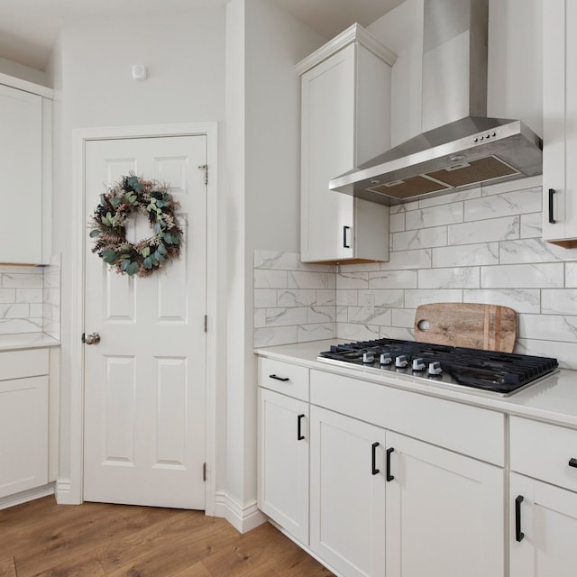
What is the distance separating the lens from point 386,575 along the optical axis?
1441 millimetres

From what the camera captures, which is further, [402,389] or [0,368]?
[0,368]

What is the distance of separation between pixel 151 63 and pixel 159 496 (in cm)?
253

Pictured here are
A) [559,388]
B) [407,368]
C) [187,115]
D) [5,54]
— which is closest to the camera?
[559,388]

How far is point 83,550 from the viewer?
190 cm

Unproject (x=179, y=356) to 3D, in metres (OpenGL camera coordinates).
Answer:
(-0.63, -0.40, -2.27)

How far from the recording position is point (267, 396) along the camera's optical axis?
6.72 ft

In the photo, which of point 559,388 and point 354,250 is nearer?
point 559,388

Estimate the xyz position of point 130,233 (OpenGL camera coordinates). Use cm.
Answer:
(-92, 32, -226)

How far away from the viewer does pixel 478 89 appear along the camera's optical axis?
5.62ft

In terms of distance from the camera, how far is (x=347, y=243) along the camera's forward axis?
81.0 inches

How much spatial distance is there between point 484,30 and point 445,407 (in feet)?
5.51

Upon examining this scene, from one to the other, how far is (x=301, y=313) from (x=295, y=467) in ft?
2.80

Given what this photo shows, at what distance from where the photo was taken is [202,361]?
2254mm

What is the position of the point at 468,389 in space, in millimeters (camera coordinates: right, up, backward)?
(550, -307, -1192)

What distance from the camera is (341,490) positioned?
5.32 feet

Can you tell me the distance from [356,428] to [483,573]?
22.8 inches

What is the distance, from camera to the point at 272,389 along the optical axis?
2.01 metres

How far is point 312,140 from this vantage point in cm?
227

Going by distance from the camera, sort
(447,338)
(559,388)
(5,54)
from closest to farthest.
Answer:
(559,388)
(447,338)
(5,54)

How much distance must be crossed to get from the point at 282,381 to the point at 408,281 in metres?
0.88

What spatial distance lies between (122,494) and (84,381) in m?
0.70
